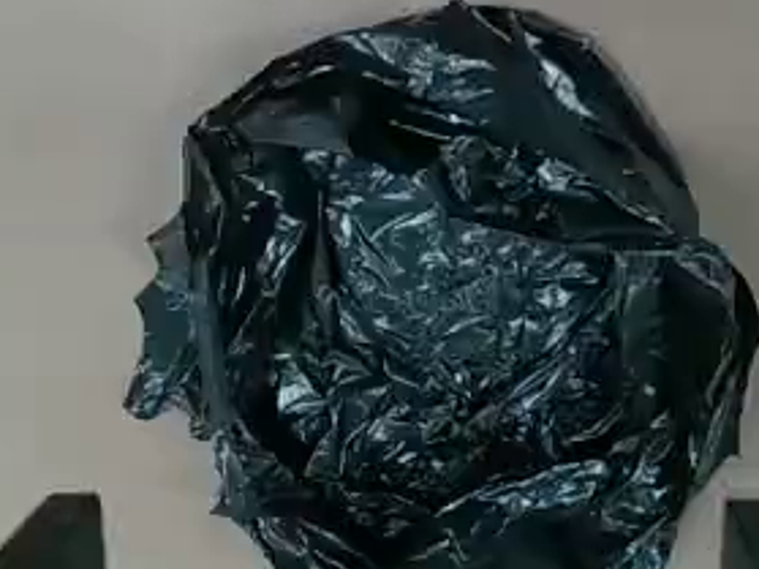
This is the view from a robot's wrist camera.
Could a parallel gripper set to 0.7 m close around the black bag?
yes

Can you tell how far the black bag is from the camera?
approx. 0.623 m

